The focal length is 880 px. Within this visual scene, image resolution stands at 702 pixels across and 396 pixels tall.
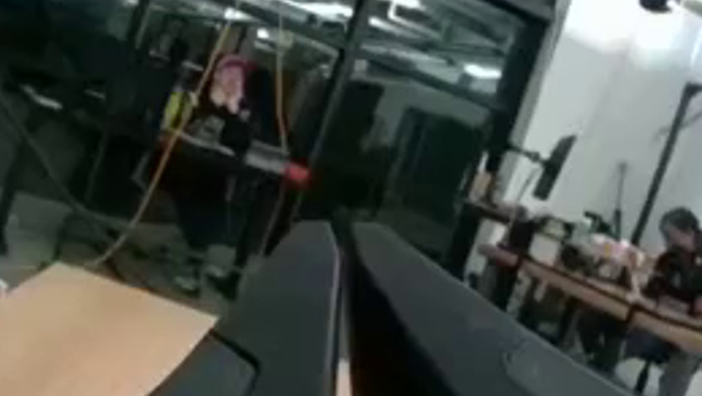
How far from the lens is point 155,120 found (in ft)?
12.596

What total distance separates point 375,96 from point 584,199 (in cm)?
112.8

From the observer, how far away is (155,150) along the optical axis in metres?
3.843

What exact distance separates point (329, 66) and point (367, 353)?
4.161 meters

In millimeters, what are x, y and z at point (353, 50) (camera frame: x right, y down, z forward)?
(6, -718, 4246)

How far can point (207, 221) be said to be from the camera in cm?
397.9

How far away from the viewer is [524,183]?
4.426 meters

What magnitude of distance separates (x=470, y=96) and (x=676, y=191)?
3.517ft

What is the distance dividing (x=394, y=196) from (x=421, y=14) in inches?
36.00

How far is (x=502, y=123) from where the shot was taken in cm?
461.9

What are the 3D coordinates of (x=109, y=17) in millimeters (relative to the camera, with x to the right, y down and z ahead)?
(-1049, -782, 3710)

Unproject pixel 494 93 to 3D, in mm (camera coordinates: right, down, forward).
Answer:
(724, -543, 4579)

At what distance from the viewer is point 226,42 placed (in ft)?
12.996

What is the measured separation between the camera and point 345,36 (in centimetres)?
421.7

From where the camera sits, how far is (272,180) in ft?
13.383

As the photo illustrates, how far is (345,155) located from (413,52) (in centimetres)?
63.2

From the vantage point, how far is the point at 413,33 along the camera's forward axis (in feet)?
14.420

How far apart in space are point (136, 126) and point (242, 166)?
0.512 metres
